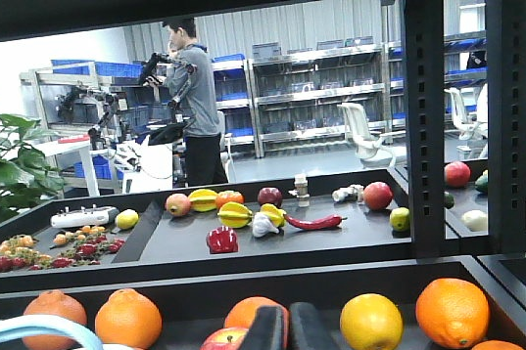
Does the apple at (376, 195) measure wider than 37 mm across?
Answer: Yep.
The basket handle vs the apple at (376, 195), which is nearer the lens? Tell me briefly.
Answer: That's the basket handle.
